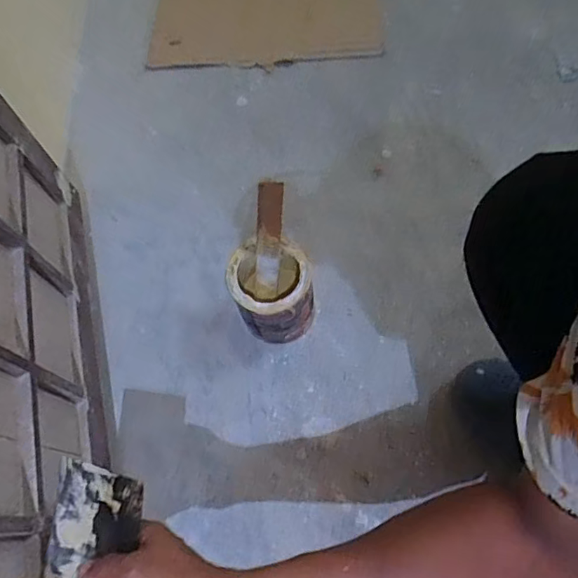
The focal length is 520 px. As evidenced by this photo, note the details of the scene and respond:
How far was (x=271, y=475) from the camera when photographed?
2.161 ft

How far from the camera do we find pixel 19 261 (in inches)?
21.72

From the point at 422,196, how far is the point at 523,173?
462 millimetres

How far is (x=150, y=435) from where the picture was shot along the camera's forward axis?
2.231ft

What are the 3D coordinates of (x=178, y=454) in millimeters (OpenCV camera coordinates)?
(-144, 216, 672)

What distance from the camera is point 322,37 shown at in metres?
0.88

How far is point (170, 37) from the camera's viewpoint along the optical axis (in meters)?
0.96

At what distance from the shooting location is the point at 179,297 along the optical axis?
0.76 m

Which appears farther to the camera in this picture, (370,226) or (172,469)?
(370,226)

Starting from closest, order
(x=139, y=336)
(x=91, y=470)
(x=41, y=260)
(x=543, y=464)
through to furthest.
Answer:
(x=543, y=464) < (x=91, y=470) < (x=41, y=260) < (x=139, y=336)

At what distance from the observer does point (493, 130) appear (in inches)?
35.51

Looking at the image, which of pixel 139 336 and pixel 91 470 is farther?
pixel 139 336

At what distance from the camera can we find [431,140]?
86.6 centimetres

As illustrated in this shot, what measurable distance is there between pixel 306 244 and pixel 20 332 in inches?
15.85

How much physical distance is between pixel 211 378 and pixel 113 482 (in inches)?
12.08

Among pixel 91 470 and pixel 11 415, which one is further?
pixel 11 415

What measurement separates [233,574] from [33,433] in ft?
0.79

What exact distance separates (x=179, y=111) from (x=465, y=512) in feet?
2.50

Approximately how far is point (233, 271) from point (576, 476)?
0.42 meters

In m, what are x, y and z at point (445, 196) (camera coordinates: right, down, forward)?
(0.255, -0.152, 0.855)

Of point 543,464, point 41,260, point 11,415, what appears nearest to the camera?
point 543,464

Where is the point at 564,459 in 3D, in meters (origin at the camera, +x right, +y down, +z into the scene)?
(0.167, 0.103, 0.320)

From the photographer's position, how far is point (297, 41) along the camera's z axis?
35.42 inches
